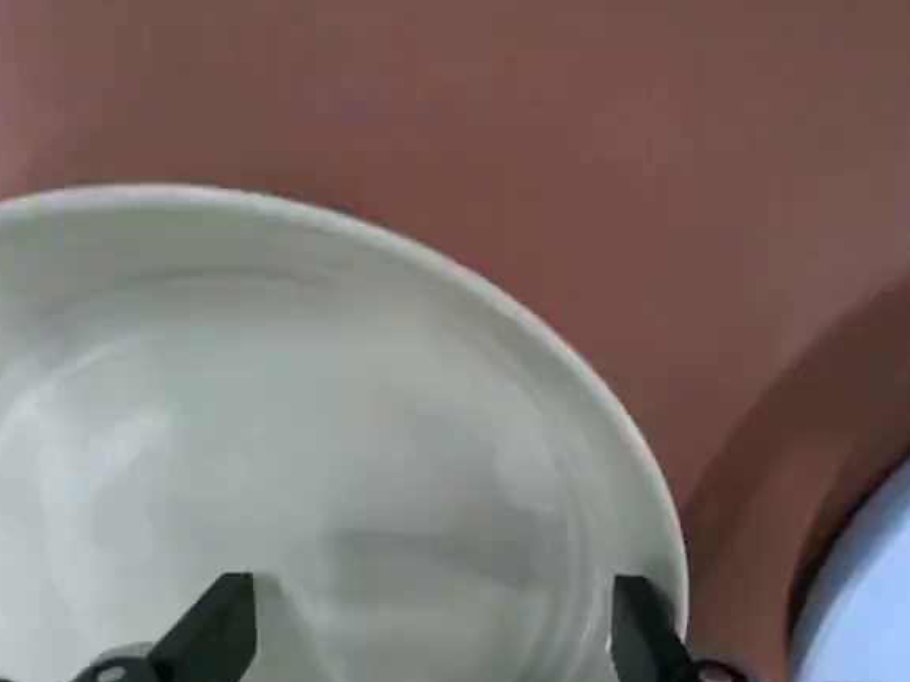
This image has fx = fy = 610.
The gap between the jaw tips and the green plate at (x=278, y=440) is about 2 in.
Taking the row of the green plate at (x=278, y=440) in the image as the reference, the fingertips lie below it.
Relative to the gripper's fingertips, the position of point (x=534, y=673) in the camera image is lower.
